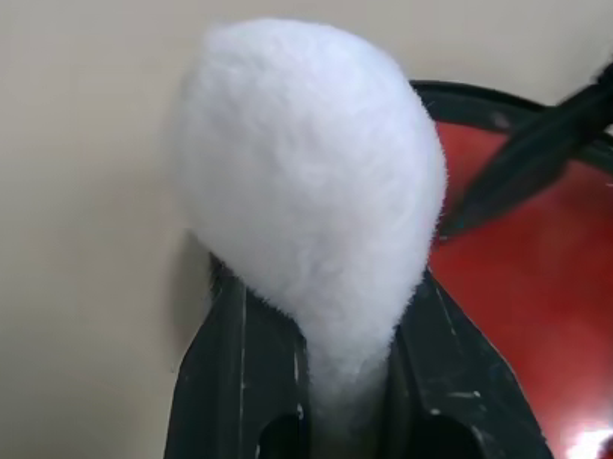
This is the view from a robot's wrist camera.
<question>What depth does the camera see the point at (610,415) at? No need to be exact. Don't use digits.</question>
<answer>Seventeen centimetres</answer>
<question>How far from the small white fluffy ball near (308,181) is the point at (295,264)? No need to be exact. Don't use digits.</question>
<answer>One centimetre</answer>
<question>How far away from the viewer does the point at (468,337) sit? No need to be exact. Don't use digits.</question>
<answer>Seven centimetres</answer>
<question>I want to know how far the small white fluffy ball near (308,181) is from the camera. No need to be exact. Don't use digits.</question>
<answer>Six centimetres</answer>
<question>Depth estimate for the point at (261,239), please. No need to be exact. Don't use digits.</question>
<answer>Seven centimetres</answer>
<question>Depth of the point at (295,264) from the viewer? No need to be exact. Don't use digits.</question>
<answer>Seven centimetres</answer>
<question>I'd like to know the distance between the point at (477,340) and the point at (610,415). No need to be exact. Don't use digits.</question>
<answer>Thirteen centimetres</answer>
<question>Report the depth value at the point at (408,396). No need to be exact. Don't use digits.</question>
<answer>Six centimetres</answer>
